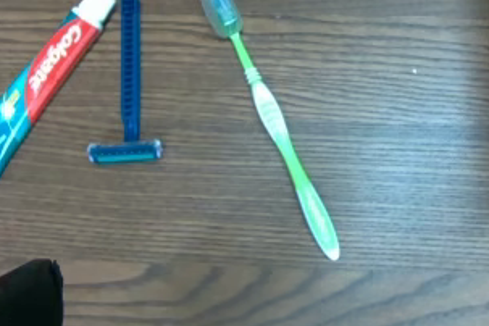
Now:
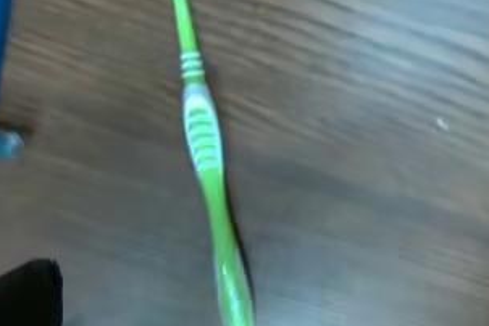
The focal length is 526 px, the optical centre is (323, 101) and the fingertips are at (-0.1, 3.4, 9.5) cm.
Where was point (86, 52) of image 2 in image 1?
[189, 90]
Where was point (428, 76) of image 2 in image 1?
[397, 46]
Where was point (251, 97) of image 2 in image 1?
[293, 88]
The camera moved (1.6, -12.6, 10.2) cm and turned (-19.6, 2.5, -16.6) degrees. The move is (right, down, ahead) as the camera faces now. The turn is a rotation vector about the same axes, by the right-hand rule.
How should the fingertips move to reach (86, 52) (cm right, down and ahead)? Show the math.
Same point in image 1: (189, 90)
Lens distortion: small
With the camera's turn undone = (189, 90) rotated by (19.6, -2.5, 16.6) degrees = (189, -144)
Shift in y = -144 - 52 = -196 px
Pixels from centre = -144 - 101 = -245 px
Depth = (focal length * move down - pixels from centre * move ahead) / shift = (526 * (-12.6) - (-245) * 10.2) / (-196) = (-6627.6 - (-2499)) / (-196) = -4128.6 / (-196) = 21.1 cm
Right of the camera = (x - centre x) * depth / focal length = (86 - 323) * 21.1 / 526 = -9.5 cm
Down from the camera = (y - centre y) * depth / focal length = (52 - 101) * 21.1 / 526 = -2.0 cm
From the fingertips = (right, down, depth) - fingertips = (-9.5, -2.0, 21.1) - (-0.1, 3.4, 9.5) = (-9.4, -5.4, 11.6) cm
Would the fingertips close on that exact spot? no
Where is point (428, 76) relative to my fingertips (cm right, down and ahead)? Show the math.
Same point in image 1: (397, 46)
Lens distortion: small
With the camera's turn undone = (397, 46) rotated by (19.6, -2.5, 16.6) degrees = (421, -123)
Shift in y = -123 - 76 = -199 px
Pixels from centre = -123 - 101 = -224 px
Depth = (focal length * move down - pixels from centre * move ahead) / shift = (526 * (-12.6) - (-224) * 10.2) / (-199) = (-6627.6 - (-2284.8)) / (-199) = -4342.8 / (-199) = 21.8 cm
Right of the camera = (x - centre x) * depth / focal length = (428 - 323) * 21.8 / 526 = 4.4 cm
Down from the camera = (y - centre y) * depth / focal length = (76 - 101) * 21.8 / 526 = -1.0 cm
From the fingertips = (right, down, depth) - fingertips = (4.4, -1.0, 21.8) - (-0.1, 3.4, 9.5) = (4.5, -4.4, 12.3) cm
Would the fingertips close on that exact spot? no
